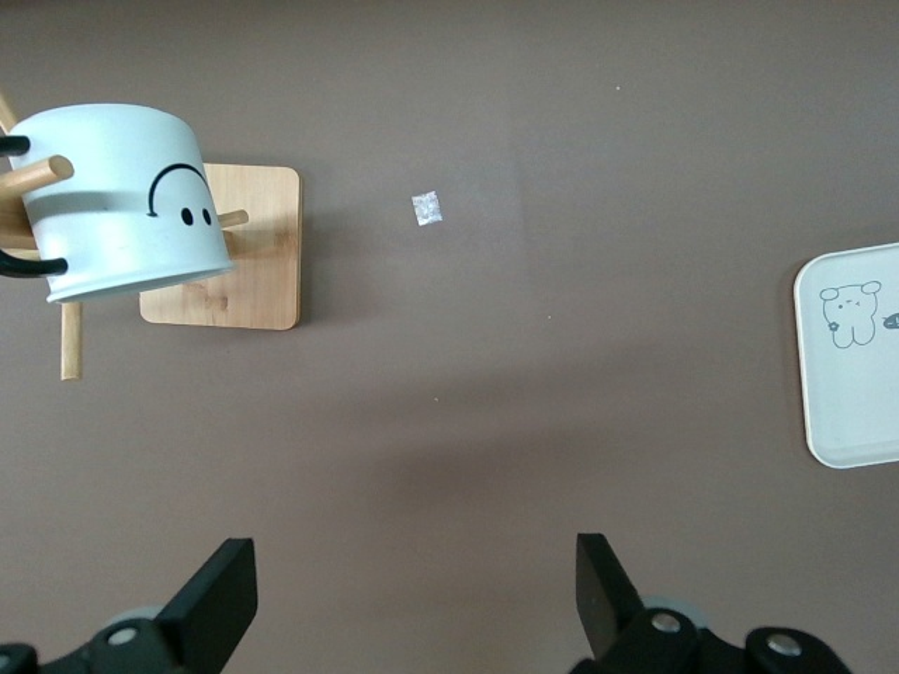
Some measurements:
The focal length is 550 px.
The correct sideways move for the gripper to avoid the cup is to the right.
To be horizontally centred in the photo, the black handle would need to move right.
